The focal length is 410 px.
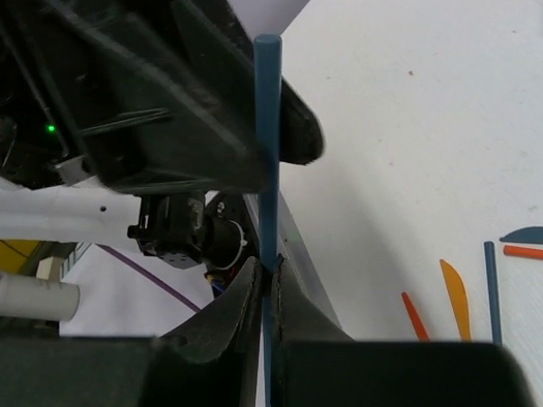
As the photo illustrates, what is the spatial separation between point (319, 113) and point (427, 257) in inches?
9.64

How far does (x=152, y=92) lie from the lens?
12.5 cm

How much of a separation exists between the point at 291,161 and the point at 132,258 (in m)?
0.651

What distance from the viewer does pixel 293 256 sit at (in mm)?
481

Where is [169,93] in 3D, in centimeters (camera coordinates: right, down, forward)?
(-2.9, -3.1, 11.9)

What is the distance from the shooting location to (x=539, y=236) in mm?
301

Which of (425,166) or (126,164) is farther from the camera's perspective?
(425,166)

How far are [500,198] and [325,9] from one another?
383mm

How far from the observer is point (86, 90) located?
0.471 ft

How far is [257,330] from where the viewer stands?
82 millimetres

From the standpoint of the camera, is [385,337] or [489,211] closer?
[489,211]

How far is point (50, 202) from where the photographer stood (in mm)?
413

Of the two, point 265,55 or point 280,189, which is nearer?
point 265,55

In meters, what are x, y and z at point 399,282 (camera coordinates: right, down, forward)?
(0.120, 0.074, 0.371)

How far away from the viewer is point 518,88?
350mm

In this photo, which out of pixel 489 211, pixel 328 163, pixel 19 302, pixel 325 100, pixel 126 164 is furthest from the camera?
pixel 19 302

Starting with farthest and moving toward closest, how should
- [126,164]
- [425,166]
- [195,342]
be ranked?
[425,166]
[126,164]
[195,342]

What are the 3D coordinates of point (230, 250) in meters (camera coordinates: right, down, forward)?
(-0.050, 0.058, 0.495)

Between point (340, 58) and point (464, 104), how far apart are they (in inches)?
7.69

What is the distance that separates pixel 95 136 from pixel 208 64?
0.160ft

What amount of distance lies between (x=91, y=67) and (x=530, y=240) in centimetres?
31.8

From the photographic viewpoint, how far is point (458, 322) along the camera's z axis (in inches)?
12.67

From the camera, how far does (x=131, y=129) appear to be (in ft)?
0.490
